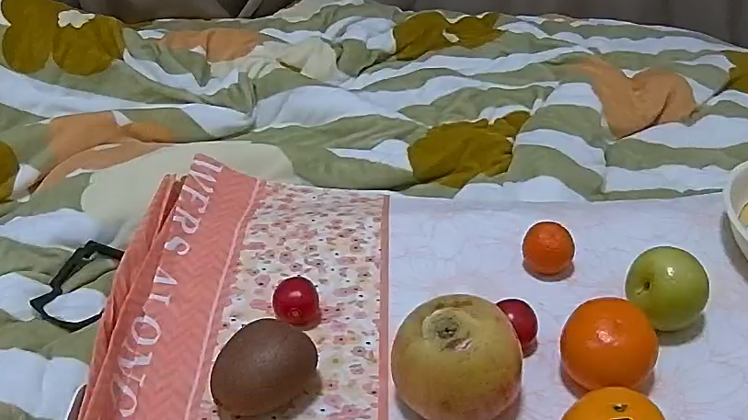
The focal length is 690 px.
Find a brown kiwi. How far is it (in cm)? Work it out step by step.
Position in the image: (266, 363)
Edges: (222, 409), (300, 331)
Apparent size = √((300 − 222)² + (409 − 331)²) = 110 px
Actual size ≈ 6.2 cm
Distance = focal length × actual size ÷ apparent size = 690 × 6.2 ÷ 110 = 38.9 cm
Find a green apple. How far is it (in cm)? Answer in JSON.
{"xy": [664, 280], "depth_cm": 40.1}
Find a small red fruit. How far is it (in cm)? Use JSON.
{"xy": [296, 300], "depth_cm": 43.3}
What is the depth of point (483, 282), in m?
0.47
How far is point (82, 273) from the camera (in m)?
0.81
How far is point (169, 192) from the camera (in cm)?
53.2
